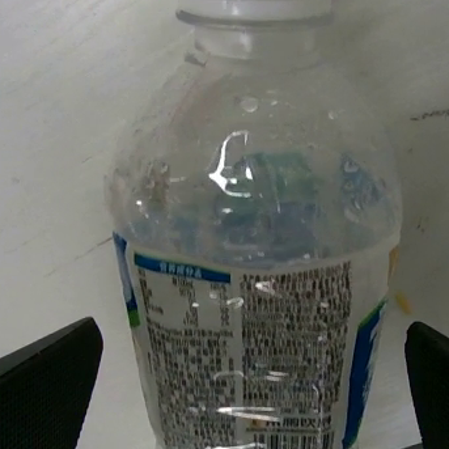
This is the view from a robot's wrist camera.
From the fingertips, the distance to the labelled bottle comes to 5.9 centimeters.
